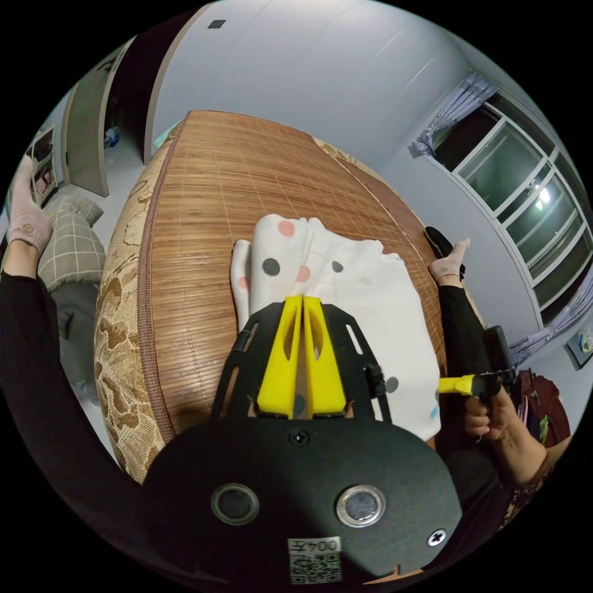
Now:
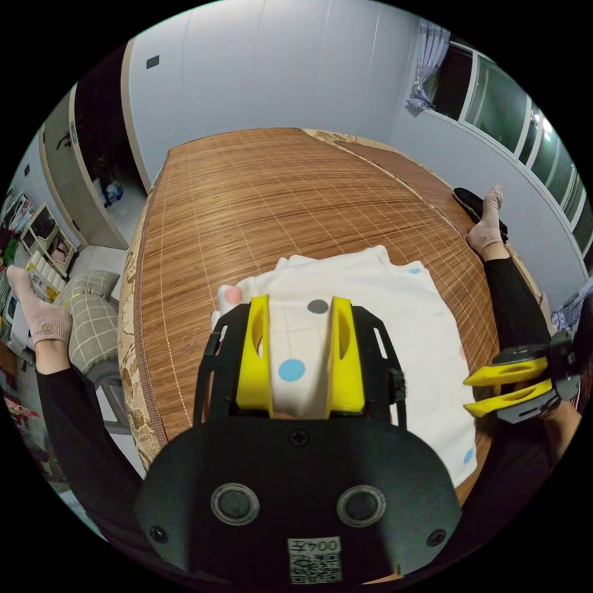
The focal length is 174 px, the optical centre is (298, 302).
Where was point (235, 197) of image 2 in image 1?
[254, 170]
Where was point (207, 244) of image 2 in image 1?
[228, 195]
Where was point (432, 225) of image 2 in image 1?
[401, 246]
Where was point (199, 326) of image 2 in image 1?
[215, 251]
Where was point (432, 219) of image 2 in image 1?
[402, 242]
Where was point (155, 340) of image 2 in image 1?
[165, 253]
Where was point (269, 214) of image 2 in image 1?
[282, 193]
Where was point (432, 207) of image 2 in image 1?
[404, 234]
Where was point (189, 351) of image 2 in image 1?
[201, 269]
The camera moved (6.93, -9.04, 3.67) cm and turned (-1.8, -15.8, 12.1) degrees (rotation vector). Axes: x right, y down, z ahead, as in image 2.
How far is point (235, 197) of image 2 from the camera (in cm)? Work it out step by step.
Same point in image 1: (254, 170)
Lens distortion: too large to triangulate
Depth ~ 36.4 cm
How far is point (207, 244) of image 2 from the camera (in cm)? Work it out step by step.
Same point in image 1: (228, 195)
Lens distortion: too large to triangulate
Depth ~ 28.3 cm
